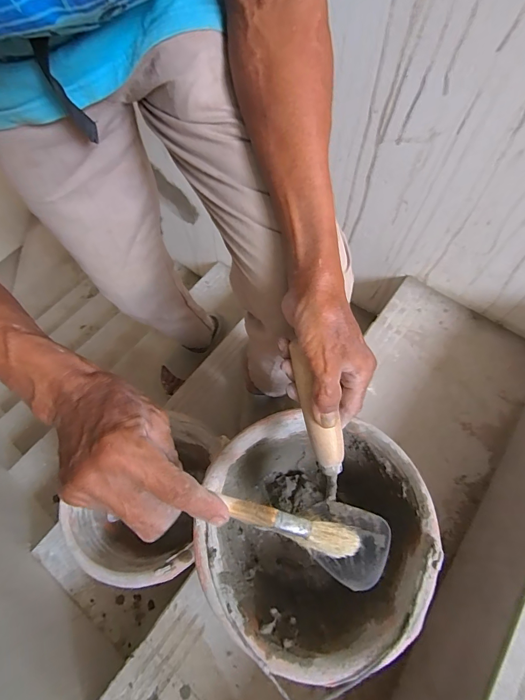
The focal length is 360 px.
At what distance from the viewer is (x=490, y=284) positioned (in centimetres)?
59.7

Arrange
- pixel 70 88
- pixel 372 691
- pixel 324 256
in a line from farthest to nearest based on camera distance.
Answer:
pixel 372 691 > pixel 70 88 > pixel 324 256

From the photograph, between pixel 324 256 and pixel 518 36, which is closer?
pixel 324 256

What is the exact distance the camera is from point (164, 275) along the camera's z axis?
64.3 centimetres

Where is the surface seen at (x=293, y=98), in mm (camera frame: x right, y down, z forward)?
(23, -188, 264)

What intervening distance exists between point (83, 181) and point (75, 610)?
0.675 metres

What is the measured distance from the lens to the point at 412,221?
61.0 cm

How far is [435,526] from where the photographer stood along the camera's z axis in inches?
14.90

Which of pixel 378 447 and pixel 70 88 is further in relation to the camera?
pixel 378 447

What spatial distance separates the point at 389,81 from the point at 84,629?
37.38 inches

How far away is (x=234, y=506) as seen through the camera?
0.252 metres

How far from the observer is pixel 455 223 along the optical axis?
0.560 m

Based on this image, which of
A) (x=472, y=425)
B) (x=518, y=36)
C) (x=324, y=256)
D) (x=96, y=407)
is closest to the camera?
(x=96, y=407)

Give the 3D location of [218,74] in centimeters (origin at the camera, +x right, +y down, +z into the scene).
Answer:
(-3.7, -23.3, 29.7)

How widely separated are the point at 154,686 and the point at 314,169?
0.609 meters

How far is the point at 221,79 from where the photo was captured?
0.299m

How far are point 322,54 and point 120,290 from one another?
45.0 centimetres

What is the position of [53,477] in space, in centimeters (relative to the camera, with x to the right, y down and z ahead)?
(-52.1, 31.6, 88.3)

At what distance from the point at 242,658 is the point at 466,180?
70.7cm

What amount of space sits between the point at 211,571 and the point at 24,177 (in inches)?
19.22

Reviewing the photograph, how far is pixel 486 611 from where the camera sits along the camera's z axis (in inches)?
14.65

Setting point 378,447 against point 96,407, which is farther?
point 378,447

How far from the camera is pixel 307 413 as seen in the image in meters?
0.325
